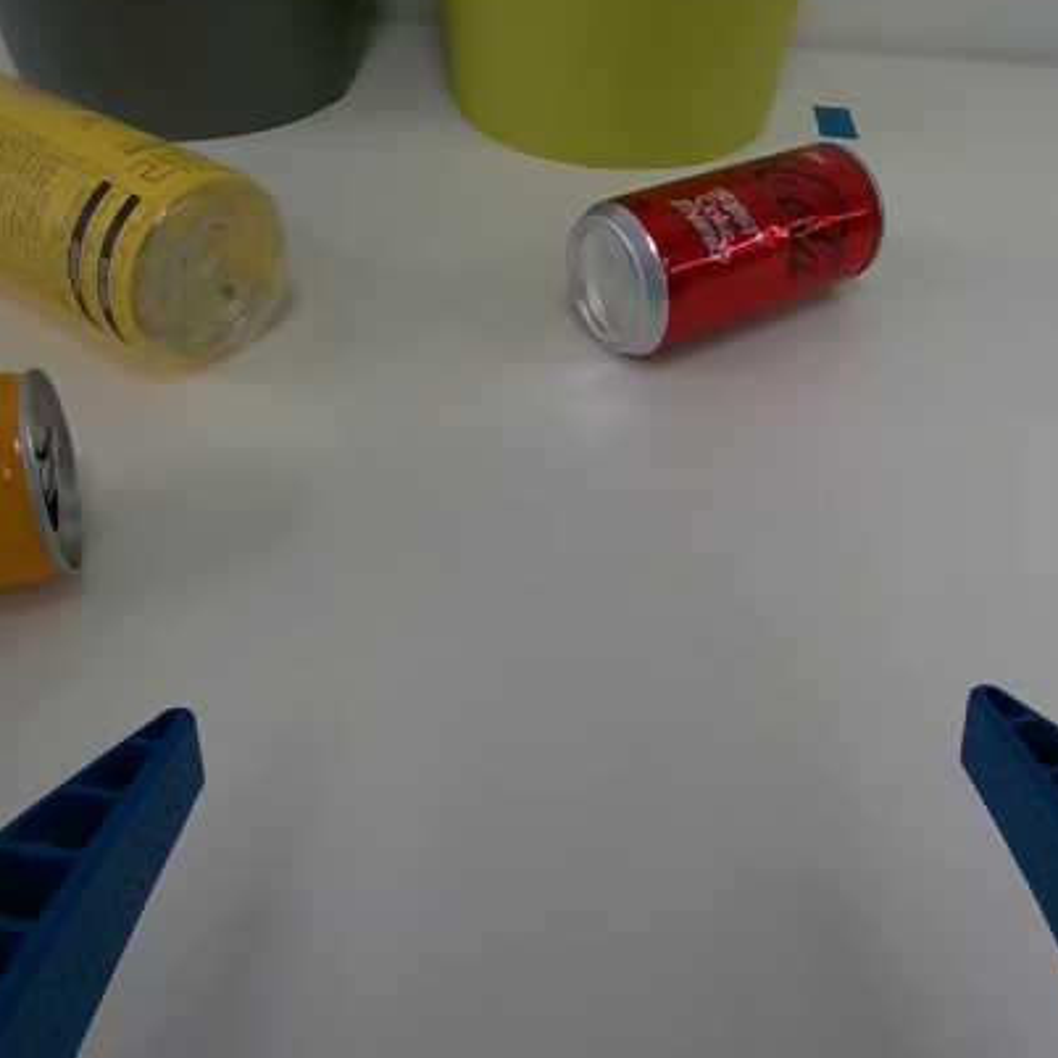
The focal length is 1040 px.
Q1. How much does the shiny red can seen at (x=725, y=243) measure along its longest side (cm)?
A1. 11.5 cm.

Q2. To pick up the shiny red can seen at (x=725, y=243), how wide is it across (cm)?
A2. 5.1 cm.

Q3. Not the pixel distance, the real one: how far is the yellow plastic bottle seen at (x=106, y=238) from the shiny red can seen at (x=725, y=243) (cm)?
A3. 18.6 cm.

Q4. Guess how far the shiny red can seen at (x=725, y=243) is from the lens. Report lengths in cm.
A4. 33.2 cm.

